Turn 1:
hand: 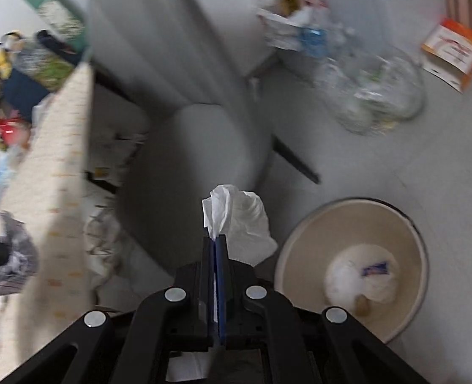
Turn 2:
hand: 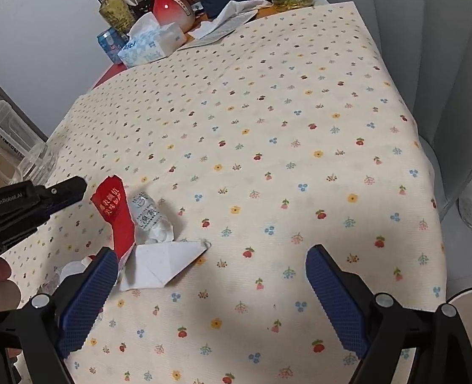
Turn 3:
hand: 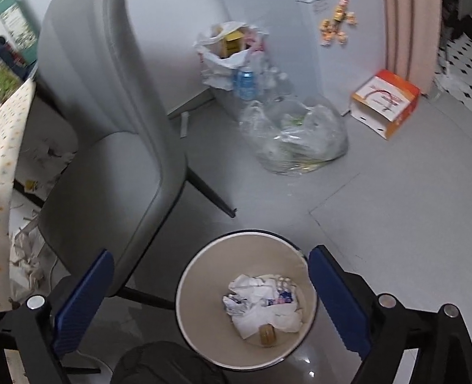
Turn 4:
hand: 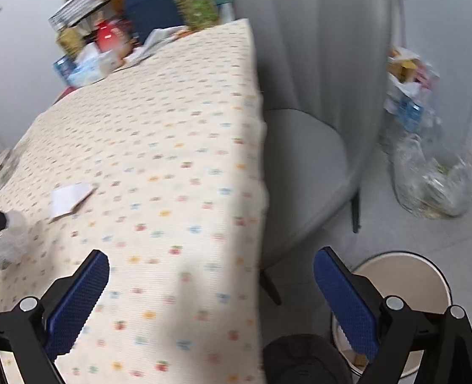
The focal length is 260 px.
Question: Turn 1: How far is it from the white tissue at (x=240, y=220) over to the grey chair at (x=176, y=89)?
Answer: The distance from the white tissue at (x=240, y=220) to the grey chair at (x=176, y=89) is 61.9 centimeters.

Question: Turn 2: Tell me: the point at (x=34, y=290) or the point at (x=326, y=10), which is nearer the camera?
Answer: Comparing the point at (x=34, y=290) with the point at (x=326, y=10), the nearer to the camera is the point at (x=34, y=290).

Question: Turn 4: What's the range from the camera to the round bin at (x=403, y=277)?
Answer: The camera is separated from the round bin at (x=403, y=277) by 46.0 centimeters.

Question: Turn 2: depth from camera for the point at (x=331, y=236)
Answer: The point at (x=331, y=236) is at a depth of 16.5 centimeters.

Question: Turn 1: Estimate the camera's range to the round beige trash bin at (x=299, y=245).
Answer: The camera sees the round beige trash bin at (x=299, y=245) at a depth of 43.0 centimeters.

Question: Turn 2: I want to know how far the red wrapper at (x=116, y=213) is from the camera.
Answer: The depth of the red wrapper at (x=116, y=213) is 21.9 centimeters.

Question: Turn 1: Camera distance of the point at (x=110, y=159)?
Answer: The depth at the point at (x=110, y=159) is 121.0 centimeters.

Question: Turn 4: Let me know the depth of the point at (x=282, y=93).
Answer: As far as I can tell, the point at (x=282, y=93) is 71.2 centimeters from the camera.

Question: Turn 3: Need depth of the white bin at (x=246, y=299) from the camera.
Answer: The white bin at (x=246, y=299) sits 59.0 centimeters from the camera.

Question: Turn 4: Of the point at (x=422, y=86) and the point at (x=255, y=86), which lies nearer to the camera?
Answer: Looking at the point at (x=422, y=86) and the point at (x=255, y=86), what sits nearer the lens is the point at (x=255, y=86).

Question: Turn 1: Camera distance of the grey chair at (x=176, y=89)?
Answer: Measured from the camera, the grey chair at (x=176, y=89) is 66.0 centimeters away.

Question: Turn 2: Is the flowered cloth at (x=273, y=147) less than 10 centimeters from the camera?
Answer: nope

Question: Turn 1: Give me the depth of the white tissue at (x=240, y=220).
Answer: As far as I can tell, the white tissue at (x=240, y=220) is 14.0 centimeters from the camera.

